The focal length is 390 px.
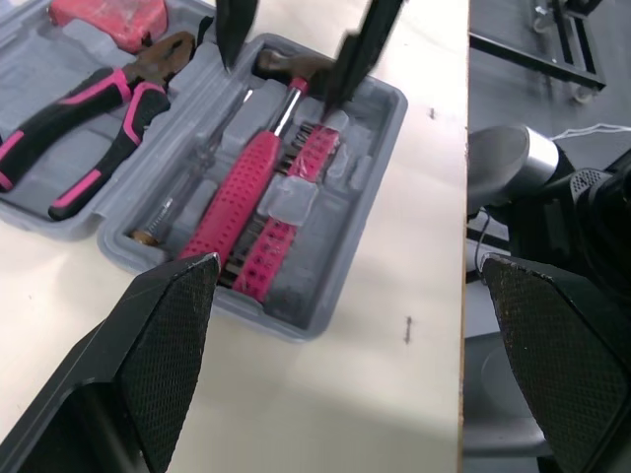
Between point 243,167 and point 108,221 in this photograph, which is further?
point 243,167

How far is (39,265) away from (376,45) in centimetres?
20.4

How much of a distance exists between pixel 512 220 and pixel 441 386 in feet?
0.80

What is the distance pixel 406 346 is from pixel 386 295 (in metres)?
0.03

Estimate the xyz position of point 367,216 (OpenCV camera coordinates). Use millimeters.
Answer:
(27, -9, 220)

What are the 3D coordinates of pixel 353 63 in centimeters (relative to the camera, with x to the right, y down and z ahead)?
(1.9, -9.4, 21.7)

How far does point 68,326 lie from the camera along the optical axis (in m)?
0.17

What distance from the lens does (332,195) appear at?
228mm

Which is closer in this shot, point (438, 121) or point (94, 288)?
point (94, 288)

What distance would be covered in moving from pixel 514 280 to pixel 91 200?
186 millimetres

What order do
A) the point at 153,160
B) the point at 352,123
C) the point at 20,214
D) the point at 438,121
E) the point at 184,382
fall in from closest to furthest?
the point at 184,382 → the point at 20,214 → the point at 153,160 → the point at 352,123 → the point at 438,121

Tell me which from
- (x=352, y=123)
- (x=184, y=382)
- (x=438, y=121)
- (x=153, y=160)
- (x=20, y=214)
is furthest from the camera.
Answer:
(x=438, y=121)

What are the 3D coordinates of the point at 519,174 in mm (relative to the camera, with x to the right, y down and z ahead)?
(194, -55, 377)

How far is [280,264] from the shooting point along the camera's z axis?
0.639 feet

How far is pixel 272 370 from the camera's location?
0.18 meters

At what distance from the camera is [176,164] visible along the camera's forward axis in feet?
0.69

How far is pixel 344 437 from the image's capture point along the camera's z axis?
17.9 centimetres

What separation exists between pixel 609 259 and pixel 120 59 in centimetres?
35.7

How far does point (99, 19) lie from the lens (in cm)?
24.2

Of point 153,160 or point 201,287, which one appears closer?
point 201,287

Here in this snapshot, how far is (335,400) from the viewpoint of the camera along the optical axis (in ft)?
0.61

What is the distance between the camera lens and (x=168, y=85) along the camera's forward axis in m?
0.24

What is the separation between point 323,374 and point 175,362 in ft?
0.42
